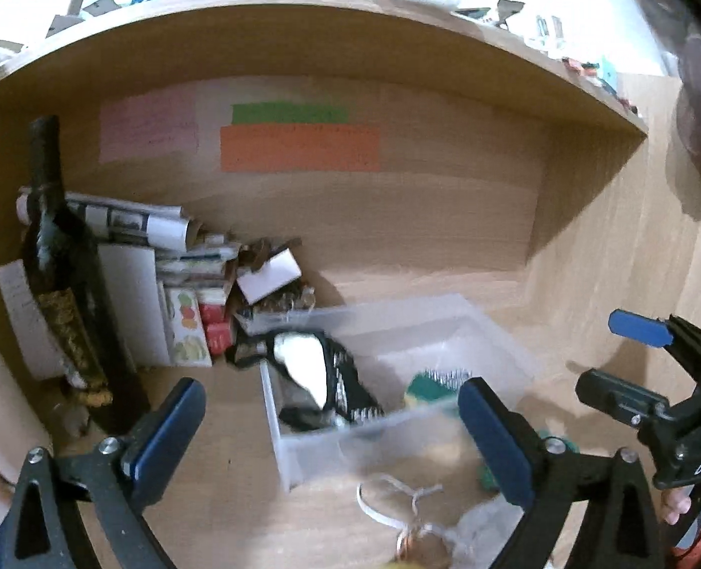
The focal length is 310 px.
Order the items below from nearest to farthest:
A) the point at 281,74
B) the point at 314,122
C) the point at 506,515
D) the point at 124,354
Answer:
the point at 506,515 → the point at 124,354 → the point at 281,74 → the point at 314,122

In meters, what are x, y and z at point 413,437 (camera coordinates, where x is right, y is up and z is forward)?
(0.053, -0.123, 0.223)

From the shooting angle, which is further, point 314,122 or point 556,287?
point 556,287

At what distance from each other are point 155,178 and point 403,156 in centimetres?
32.9

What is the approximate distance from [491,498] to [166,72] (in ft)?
1.677

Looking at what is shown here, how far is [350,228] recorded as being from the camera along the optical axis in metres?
0.417

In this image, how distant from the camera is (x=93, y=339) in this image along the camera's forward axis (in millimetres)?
173

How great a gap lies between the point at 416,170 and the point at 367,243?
12.6 cm

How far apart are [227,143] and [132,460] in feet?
1.192

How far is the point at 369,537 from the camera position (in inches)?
6.64

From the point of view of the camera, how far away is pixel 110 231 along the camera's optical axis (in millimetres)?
219

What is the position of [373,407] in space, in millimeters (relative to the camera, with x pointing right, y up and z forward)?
(17, -85, 200)

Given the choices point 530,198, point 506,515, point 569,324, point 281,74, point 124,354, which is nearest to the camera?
point 506,515

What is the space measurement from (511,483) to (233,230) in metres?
0.392

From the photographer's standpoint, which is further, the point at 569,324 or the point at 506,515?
the point at 569,324

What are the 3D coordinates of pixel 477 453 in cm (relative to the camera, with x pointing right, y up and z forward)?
(12.3, -15.9, 24.1)

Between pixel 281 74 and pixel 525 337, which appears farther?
pixel 525 337

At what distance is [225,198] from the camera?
14.02 inches

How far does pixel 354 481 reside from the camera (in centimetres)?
21.5

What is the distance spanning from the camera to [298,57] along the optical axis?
9.22 inches

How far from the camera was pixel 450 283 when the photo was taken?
499mm

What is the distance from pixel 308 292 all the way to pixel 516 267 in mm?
396

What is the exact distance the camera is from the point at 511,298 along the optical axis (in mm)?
535
